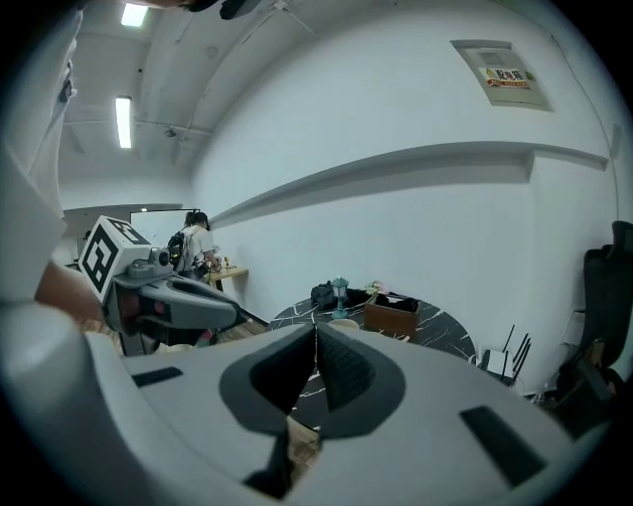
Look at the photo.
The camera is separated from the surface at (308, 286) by 123.5 centimeters.
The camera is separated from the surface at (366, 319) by 56.9 centimeters.
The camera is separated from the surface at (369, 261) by 91.5 centimeters.
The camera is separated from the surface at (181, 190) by 274.1 centimeters.
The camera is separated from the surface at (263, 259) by 155.8 centimeters.
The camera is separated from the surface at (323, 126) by 80.1 centimeters.
